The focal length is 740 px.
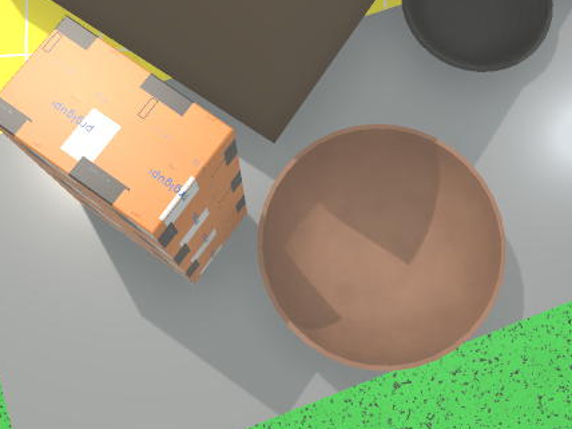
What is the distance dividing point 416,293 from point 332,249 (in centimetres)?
6.4

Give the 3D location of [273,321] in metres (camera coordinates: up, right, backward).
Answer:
(-0.071, -0.008, -0.498)

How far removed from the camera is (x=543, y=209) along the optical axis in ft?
1.695

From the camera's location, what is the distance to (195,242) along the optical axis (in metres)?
0.422

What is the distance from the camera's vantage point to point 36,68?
34.4 centimetres

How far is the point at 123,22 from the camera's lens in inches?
19.09

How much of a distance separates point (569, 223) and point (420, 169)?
11.8cm

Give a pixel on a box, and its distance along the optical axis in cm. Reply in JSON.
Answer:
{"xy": [126, 146], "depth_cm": 33.7}

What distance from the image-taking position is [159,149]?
1.106ft

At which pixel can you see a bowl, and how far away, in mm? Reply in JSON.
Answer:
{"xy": [476, 2], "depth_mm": 546}

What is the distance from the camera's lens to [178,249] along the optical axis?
393mm

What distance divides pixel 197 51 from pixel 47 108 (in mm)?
131

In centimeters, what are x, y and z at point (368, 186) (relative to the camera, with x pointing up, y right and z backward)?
(1.9, 5.6, -50.7)

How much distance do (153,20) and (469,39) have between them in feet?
0.766

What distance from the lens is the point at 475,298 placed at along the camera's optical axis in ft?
1.525

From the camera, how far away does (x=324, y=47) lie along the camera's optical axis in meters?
0.481
